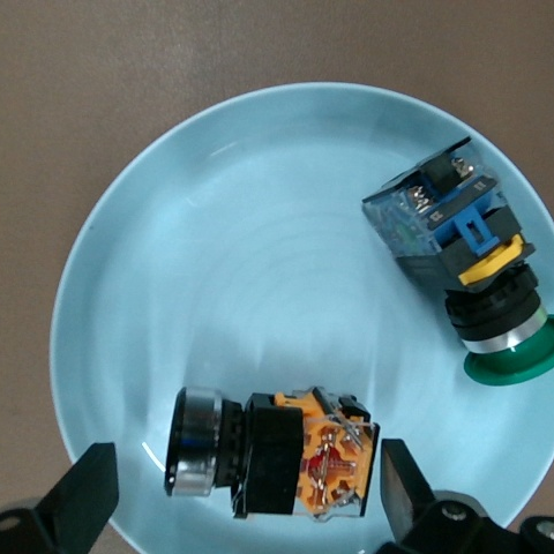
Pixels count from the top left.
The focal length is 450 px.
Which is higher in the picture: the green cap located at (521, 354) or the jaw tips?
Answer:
the green cap located at (521, 354)
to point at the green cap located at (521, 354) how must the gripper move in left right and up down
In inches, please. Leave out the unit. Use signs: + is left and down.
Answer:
(-3.6, -1.5)
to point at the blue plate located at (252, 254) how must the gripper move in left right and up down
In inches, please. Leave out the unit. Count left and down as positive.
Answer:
(0.0, -2.8)
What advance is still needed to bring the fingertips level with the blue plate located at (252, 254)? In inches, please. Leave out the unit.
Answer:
0.3
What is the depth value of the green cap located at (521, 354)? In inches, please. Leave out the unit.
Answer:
5.8
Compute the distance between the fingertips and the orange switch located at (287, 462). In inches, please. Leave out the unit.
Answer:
1.3
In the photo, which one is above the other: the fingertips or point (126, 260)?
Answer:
point (126, 260)
